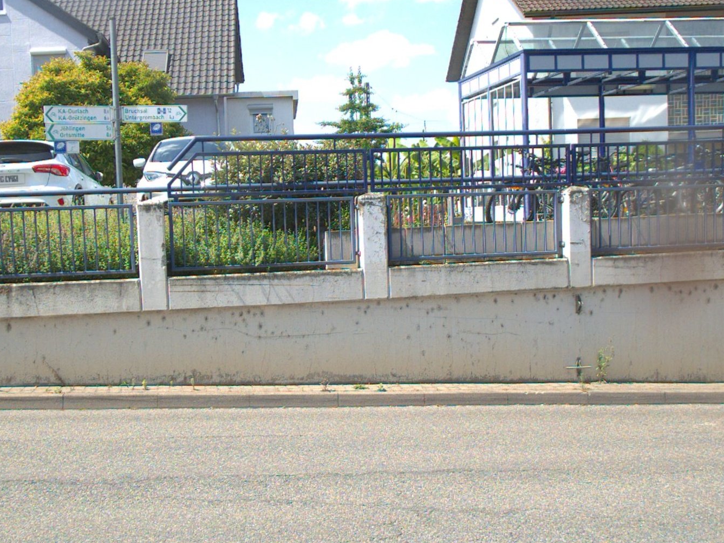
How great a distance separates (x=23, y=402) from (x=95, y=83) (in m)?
16.0

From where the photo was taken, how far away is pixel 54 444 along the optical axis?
7368mm

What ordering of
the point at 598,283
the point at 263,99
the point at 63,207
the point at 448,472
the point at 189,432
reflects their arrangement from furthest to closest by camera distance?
the point at 263,99, the point at 63,207, the point at 598,283, the point at 189,432, the point at 448,472

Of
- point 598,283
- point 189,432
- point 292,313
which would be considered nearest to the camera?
point 189,432

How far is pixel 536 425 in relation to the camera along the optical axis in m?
8.95

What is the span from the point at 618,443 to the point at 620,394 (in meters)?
2.61

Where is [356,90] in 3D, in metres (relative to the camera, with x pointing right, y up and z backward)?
(-0.38, 10.54, -53.43)

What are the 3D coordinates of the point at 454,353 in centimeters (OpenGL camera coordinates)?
(110, -94, -1059)

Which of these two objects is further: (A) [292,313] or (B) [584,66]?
(B) [584,66]

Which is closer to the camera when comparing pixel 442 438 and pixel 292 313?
pixel 442 438

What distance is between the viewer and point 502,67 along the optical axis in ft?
47.0

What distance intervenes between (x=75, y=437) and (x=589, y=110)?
1022 inches

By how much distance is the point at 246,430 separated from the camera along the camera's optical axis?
8.26m

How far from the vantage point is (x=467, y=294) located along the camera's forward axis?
10494 millimetres

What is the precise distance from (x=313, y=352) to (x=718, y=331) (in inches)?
206

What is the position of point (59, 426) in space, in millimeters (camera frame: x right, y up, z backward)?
(-2904, -1424, -8246)

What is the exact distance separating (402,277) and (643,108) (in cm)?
2304

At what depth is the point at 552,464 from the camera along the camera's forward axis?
23.5 feet

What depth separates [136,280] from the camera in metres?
9.67

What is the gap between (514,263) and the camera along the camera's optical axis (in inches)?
417

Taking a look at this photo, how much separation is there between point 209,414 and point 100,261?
86.6 inches

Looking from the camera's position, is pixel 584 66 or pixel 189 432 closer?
pixel 189 432

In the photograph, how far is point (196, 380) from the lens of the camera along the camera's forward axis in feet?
32.3
